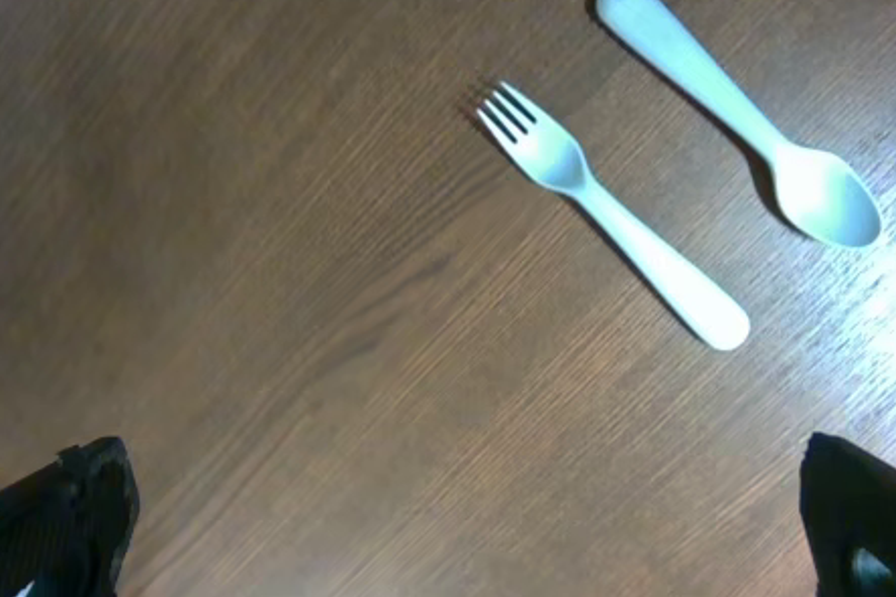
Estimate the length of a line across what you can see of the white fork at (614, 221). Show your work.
Physical size ≈ 16.1 cm
Edges: (490, 97), (739, 346)
Apparent size = sqrt((739 - 490)^2 + (346 - 97)^2) = 352 px
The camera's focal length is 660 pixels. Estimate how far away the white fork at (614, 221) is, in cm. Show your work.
Distance from the camera = focal length * physical size / apparent size = 660 * 16.1 / 352 = 30.2 cm
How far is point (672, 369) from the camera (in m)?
0.310
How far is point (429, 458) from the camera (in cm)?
32.6
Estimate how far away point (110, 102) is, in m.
0.311
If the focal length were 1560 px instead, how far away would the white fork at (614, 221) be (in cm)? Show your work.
Distance from the camera = focal length * physical size / apparent size = 1560 * 16.1 / 352 = 71.4 cm
